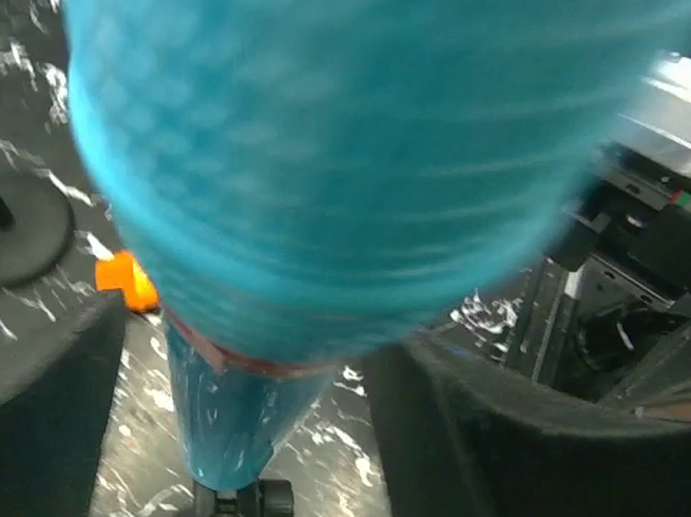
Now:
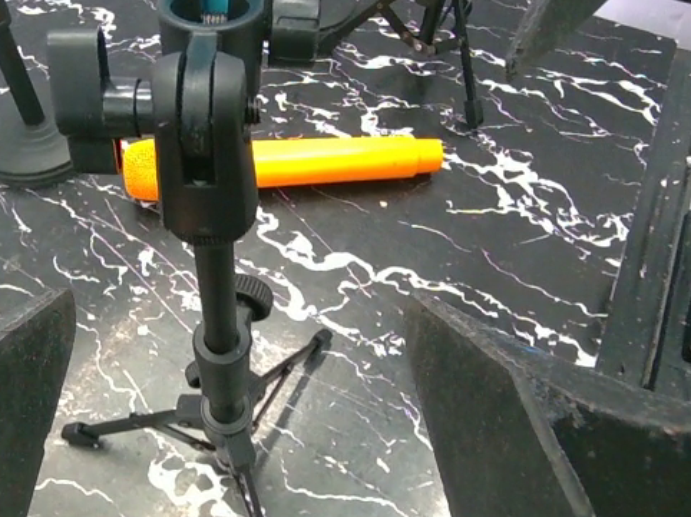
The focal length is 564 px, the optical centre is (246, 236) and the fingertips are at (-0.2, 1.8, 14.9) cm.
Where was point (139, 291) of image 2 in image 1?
[119, 393]
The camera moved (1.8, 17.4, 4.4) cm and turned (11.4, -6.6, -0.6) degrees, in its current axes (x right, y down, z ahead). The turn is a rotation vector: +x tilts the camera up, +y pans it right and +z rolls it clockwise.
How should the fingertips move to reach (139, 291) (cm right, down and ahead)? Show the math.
Same point in image 1: (119, 393)
Lens distortion: small
With the camera's turn undone = (119, 393) rotated by (-11.4, 6.6, 0.6) degrees = (176, 517)
Parallax in y = 517 - 291 = 226 px
Pixels from centre = 517 - 236 = 281 px
Depth = (focal length * move down - pixels from centre * move ahead) / parallax = (564 * 17.4 - 281 * 4.4) / 226 = (9813.6 - 1236.4) / 226 = 8577.2 / 226 = 38.0 cm
Right of the camera = (x - centre x) * depth / focal length = (139 - 246) * 38.0 / 564 = -7.2 cm
Down from the camera = (y - centre y) * depth / focal length = (291 - 236) * 38.0 / 564 = 3.7 cm
Offset = (right, down, depth) - fingertips = (-7.2, 3.7, 38.0) - (-0.2, 1.8, 14.9) = (-7.0, 1.9, 23.1) cm
Between the fingers? no
